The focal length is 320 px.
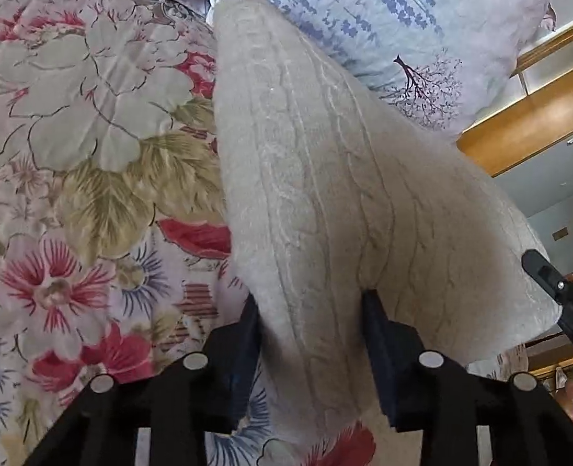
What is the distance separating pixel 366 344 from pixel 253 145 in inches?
3.36

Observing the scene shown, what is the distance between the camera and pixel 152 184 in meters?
0.124

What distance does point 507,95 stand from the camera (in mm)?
1258

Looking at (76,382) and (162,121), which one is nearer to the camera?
(76,382)

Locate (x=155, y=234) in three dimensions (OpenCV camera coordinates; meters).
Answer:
(-0.051, 0.001, 0.117)

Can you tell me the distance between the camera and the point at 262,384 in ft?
0.384

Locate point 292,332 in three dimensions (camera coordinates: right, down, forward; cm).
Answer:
(0.2, 3.4, 10.7)

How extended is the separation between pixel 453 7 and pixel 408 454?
14.39 inches

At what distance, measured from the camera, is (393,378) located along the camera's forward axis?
7.4cm

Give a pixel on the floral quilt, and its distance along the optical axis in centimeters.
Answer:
(53, 152), 9.6 centimeters

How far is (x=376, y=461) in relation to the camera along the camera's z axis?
0.136m

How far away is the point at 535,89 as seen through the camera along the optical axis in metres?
1.170

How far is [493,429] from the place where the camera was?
0.060 m

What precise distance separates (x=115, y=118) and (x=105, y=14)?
0.080 meters

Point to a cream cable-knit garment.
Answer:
(317, 169)

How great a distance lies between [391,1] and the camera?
0.664ft

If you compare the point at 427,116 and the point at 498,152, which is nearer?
the point at 427,116

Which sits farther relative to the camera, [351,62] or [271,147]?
[351,62]

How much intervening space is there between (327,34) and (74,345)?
9.97 inches
